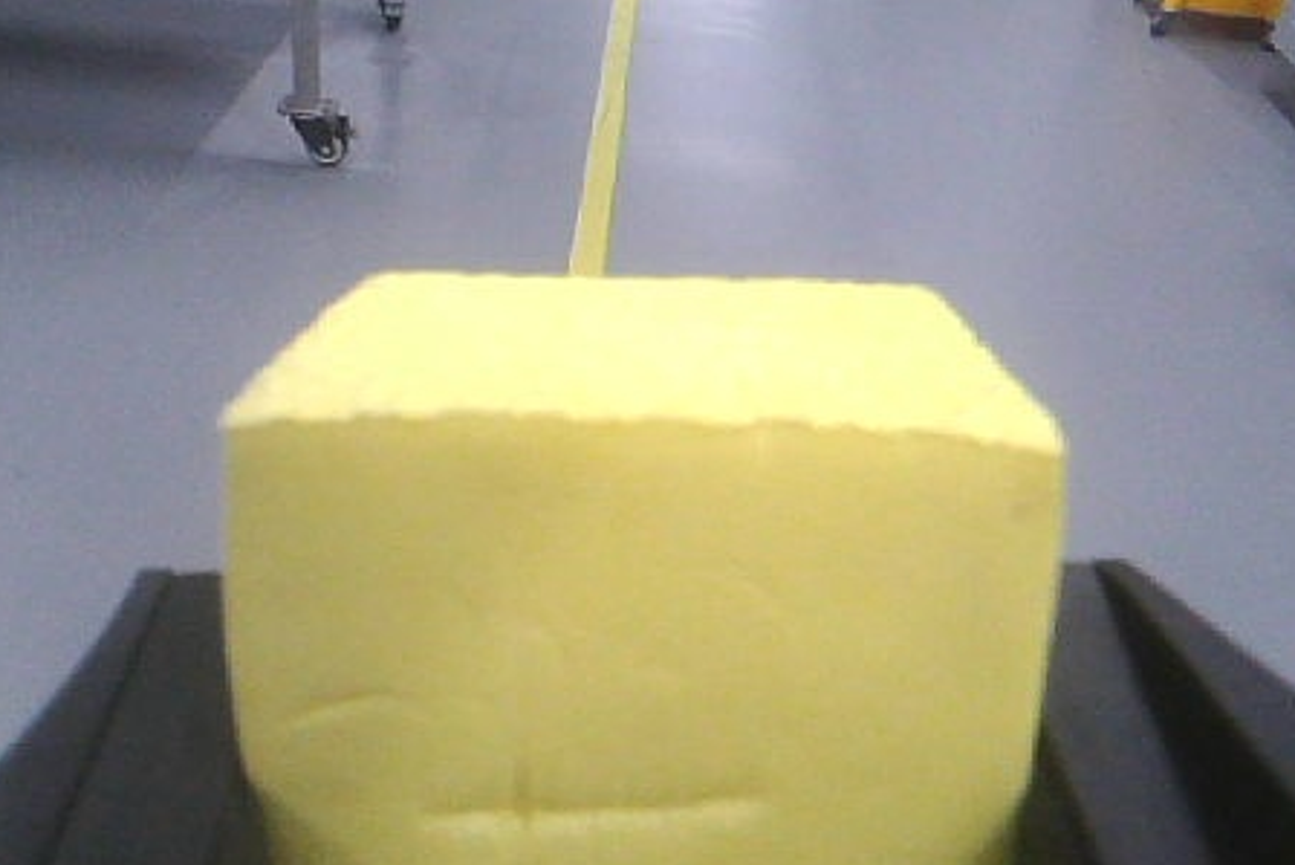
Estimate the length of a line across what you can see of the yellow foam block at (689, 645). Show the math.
Real size ≈ 5.0 cm
Edges: (229, 645), (1044, 645)
Size in the image = 1044 − 229 = 815 px
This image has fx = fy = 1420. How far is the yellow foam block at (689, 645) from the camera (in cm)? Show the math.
Distance = focal length × real size ÷ size in the image = 1420 × 5.0 ÷ 815 = 8.7 cm
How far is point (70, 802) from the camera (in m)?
0.085
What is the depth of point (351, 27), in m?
2.956
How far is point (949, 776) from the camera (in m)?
0.089
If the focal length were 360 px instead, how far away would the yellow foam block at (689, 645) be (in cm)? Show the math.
Distance = focal length × real size ÷ size in the image = 360 × 5.0 ÷ 815 = 2.2 cm
